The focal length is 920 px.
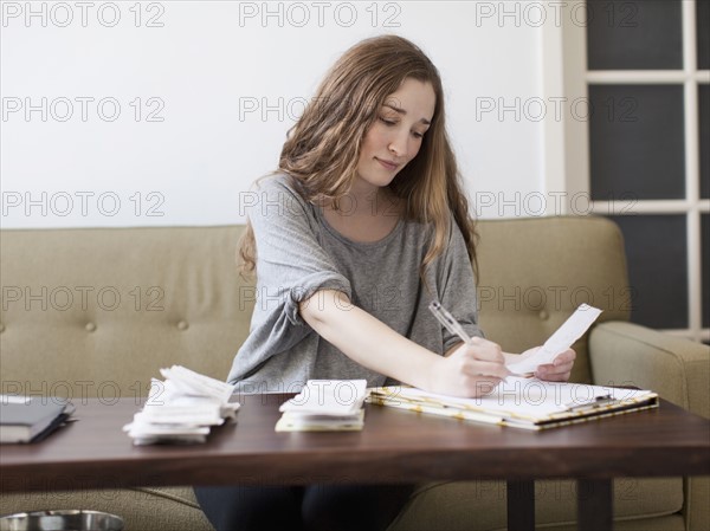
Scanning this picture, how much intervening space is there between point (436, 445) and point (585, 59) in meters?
1.91

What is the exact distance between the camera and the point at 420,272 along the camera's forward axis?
177cm

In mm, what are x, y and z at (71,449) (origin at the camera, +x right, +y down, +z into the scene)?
(-335, 218, 1086)

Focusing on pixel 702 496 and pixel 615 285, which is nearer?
pixel 702 496

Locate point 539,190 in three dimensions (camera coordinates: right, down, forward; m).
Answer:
(0.52, -0.21, 2.58)

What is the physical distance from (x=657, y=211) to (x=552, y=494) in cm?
134

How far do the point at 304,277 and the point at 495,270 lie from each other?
836mm

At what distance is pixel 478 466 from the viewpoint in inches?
40.8

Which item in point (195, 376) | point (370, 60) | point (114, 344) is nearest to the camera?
point (195, 376)

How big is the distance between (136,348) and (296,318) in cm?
69

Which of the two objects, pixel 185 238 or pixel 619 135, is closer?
pixel 185 238

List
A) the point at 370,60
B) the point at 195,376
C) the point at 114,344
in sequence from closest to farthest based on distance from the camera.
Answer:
1. the point at 195,376
2. the point at 370,60
3. the point at 114,344

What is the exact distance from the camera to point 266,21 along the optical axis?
247 centimetres

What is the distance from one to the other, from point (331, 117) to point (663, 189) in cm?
142

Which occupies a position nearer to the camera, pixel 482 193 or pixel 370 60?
pixel 370 60

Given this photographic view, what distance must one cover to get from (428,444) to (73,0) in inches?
72.6

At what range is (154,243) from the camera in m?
2.18

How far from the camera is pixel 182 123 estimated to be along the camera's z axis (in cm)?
245

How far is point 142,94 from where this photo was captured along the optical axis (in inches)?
96.3

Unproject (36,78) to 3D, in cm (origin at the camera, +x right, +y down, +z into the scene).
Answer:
(-84, -50, 243)

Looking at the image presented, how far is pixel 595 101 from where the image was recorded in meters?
2.72

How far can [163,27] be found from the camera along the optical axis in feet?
8.04

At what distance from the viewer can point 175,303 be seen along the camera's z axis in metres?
2.15
